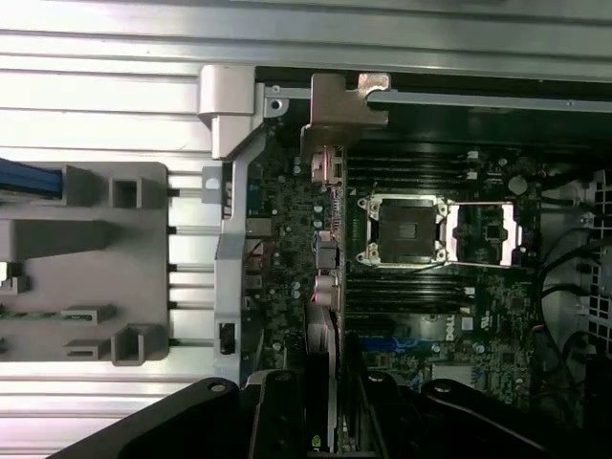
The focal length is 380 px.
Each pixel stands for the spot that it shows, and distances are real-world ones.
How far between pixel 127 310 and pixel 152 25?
300 mm

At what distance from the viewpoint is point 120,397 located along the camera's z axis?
0.398 m

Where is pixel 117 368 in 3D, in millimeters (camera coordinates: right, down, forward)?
(-201, 144, 398)

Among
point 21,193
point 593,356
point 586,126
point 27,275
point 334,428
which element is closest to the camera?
point 334,428

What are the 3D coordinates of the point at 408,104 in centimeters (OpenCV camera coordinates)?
(6.5, -8.2, 23.7)

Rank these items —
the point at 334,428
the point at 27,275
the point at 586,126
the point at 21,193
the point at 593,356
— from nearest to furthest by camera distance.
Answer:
the point at 334,428 → the point at 586,126 → the point at 21,193 → the point at 593,356 → the point at 27,275

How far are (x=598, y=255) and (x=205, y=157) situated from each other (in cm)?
42.7

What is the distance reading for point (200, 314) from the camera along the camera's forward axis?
0.401 meters

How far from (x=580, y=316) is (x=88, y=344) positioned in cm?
52.1

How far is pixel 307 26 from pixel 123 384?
429 mm

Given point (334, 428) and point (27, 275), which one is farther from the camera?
point (27, 275)

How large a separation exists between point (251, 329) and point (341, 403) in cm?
20.8

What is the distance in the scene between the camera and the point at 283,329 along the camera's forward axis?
0.385 m

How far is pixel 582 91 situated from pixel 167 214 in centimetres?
36.5

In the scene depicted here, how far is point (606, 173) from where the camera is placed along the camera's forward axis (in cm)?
38.5

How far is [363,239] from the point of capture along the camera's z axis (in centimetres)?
38.3

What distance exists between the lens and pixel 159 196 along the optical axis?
1.281ft

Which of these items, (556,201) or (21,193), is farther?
(556,201)

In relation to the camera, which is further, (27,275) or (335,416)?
(27,275)

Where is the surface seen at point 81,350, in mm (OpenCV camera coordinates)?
(-222, 116, 370)

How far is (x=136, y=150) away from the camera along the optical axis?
1.290 ft

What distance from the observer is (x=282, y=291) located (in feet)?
1.258

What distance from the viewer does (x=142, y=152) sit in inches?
15.49
